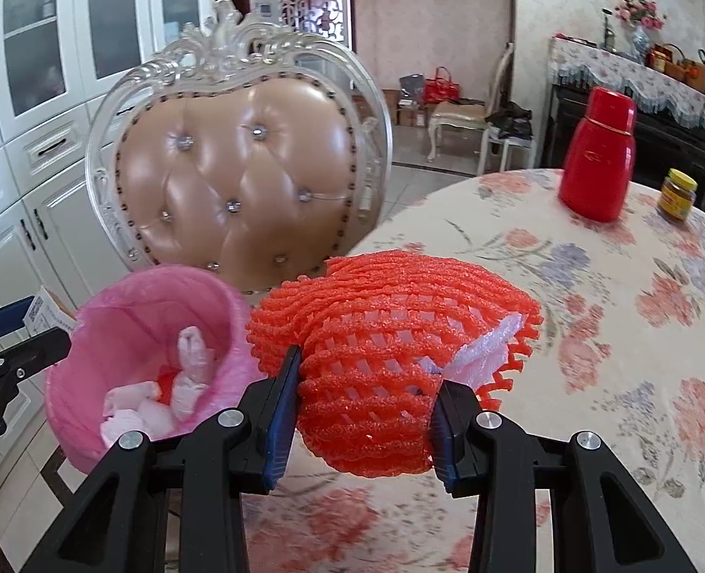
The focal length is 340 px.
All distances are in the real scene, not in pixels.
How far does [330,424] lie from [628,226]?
2.190ft

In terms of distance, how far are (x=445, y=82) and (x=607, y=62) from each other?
209.8 cm

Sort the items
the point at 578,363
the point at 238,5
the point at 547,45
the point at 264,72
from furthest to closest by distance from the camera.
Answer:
the point at 238,5
the point at 547,45
the point at 264,72
the point at 578,363

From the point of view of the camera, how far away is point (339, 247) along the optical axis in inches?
24.15

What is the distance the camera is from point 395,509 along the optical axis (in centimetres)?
20.1

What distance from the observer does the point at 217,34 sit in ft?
1.34

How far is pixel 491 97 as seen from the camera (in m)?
2.26

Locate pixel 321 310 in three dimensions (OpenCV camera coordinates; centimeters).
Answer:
(-1.0, 0.8, 11.2)

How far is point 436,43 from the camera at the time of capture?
300.5 centimetres

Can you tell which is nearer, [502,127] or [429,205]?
[429,205]

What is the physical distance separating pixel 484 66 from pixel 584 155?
11.398 feet

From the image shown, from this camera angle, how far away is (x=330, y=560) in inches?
6.81

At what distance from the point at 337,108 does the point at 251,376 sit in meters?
0.43

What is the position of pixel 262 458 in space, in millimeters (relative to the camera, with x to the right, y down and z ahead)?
(-20, 39, 68)

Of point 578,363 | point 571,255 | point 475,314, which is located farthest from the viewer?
point 571,255

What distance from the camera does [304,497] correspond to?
21.0 cm

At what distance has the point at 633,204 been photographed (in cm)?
54.5

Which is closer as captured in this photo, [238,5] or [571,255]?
[571,255]

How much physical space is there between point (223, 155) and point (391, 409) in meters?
0.50

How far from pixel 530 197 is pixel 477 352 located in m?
0.57

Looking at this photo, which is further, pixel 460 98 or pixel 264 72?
pixel 460 98

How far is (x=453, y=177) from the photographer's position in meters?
2.52

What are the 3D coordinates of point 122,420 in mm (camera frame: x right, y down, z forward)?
(-257, 152, 294)
